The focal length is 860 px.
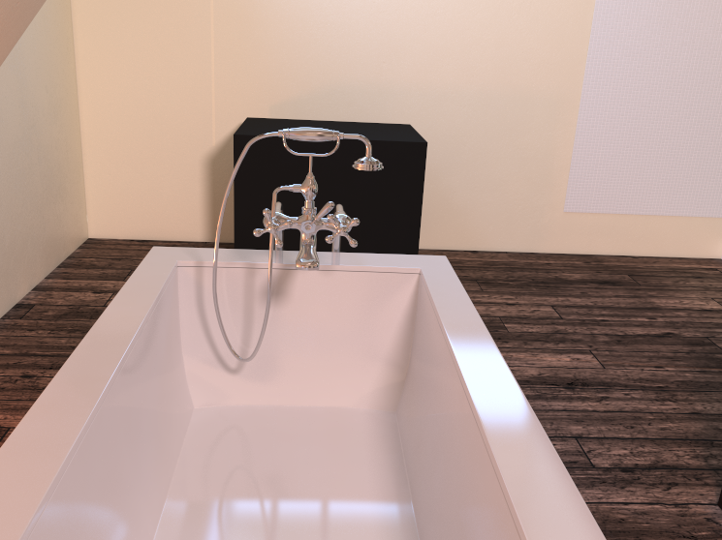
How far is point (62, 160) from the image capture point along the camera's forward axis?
4599mm

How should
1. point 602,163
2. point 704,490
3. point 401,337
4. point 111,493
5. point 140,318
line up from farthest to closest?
point 602,163, point 704,490, point 401,337, point 140,318, point 111,493

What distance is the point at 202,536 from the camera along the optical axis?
5.39ft

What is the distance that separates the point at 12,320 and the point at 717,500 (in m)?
2.84

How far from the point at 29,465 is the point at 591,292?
3.73 meters

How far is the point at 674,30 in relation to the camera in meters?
4.95

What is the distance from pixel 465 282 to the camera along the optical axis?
4575 mm

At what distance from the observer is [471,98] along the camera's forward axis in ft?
16.4

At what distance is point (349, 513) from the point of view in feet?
5.73

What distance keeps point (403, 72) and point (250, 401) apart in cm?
313

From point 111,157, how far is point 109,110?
260mm

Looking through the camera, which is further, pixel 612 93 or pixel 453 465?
pixel 612 93

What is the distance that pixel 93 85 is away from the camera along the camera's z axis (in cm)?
489

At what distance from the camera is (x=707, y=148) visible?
5148mm

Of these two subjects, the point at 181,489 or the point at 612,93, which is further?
the point at 612,93

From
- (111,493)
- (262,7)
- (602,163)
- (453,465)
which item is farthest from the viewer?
(602,163)

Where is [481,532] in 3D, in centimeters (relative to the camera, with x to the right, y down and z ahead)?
(18, 40, 128)

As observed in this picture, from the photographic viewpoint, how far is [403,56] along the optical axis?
493 centimetres

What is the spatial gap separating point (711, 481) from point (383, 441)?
3.74 ft

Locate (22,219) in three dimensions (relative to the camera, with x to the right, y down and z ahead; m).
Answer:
(-1.55, -0.23, 3.97)

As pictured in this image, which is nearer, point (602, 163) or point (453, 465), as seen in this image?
point (453, 465)

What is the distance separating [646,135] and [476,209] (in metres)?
1.08

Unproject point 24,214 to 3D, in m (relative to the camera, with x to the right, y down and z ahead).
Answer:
(-1.55, -0.25, 4.00)
